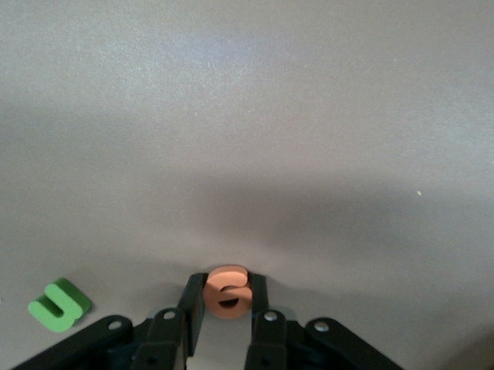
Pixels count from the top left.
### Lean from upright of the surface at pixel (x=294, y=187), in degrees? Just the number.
90

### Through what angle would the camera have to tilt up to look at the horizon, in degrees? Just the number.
81

